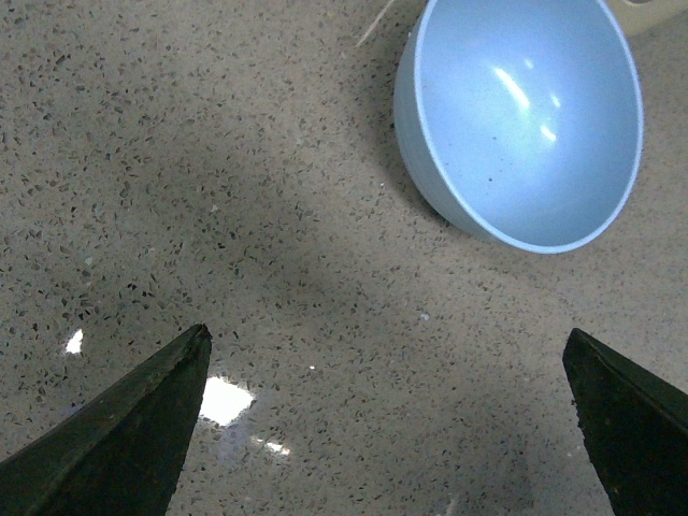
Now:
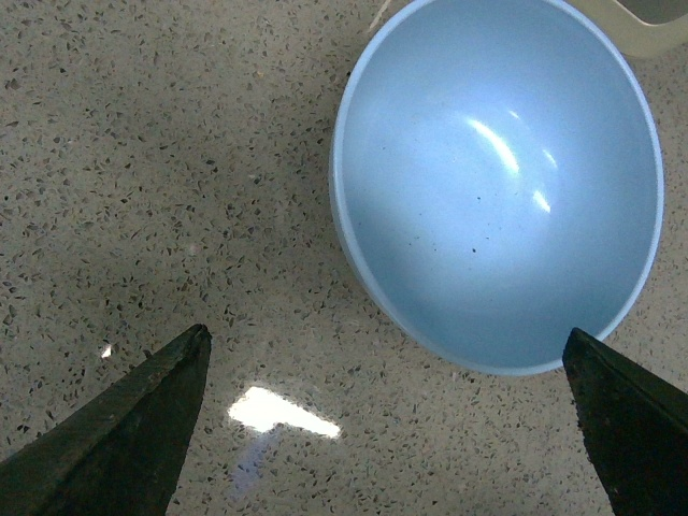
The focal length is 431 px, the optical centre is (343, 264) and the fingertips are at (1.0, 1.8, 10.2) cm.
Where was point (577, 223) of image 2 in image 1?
[575, 152]
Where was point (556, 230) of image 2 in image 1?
[558, 160]
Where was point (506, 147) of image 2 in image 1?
[521, 92]
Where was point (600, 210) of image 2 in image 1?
[593, 141]
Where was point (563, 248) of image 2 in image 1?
[564, 174]
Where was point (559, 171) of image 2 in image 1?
[561, 110]
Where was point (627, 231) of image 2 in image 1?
[614, 158]
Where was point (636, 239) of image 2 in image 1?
[621, 164]
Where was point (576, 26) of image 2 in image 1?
out of view
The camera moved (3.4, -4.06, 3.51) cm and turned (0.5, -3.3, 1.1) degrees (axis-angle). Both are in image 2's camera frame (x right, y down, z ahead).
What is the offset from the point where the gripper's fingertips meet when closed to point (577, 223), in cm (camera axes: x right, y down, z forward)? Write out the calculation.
In image 1: (575, 152)
Lens distortion: small
Without the rotation = (575, 152) rotated by (-0.5, 3.3, -1.1) degrees = (605, 148)
Disparity in y = 148 - 223 = -75 px
Pixels from centre = 148 - 264 = -116 px
Depth = (focal length * move down - pixels from centre * move ahead) / disparity = (431 * (-4.06) - (-116) * 3.51) / (-75) = (-1749.86 - (-407.16)) / (-75) = -1342.7 / (-75) = 17.9 cm
Right of the camera = (x - centre x) * depth / focal length = (577 - 343) * 17.9 / 431 = 9.7 cm
Down from the camera = (y - centre y) * depth / focal length = (223 - 264) * 17.9 / 431 = -1.7 cm
From the fingertips = (right, down, depth) - fingertips = (9.7, -1.7, 17.9) - (1.0, 1.8, 10.2) = (8.7, -3.5, 7.7) cm
Between the fingers? no
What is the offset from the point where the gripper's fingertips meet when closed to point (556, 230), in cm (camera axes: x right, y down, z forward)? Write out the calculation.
In image 1: (558, 160)
Lens distortion: small
Without the rotation = (558, 160) rotated by (-0.5, 3.3, -1.1) degrees = (587, 156)
Disparity in y = 156 - 230 = -74 px
Pixels from centre = 156 - 264 = -108 px
Depth = (focal length * move down - pixels from centre * move ahead) / disparity = (431 * (-4.06) - (-108) * 3.51) / (-74) = (-1749.86 - (-379.08)) / (-74) = -1370.78 / (-74) = 18.5 cm
Right of the camera = (x - centre x) * depth / focal length = (556 - 343) * 18.5 / 431 = 9.1 cm
Down from the camera = (y - centre y) * depth / focal length = (230 - 264) * 18.5 / 431 = -1.5 cm
From the fingertips = (right, down, depth) - fingertips = (9.1, -1.5, 18.5) - (1.0, 1.8, 10.2) = (8.1, -3.3, 8.3) cm
Between the fingers? no
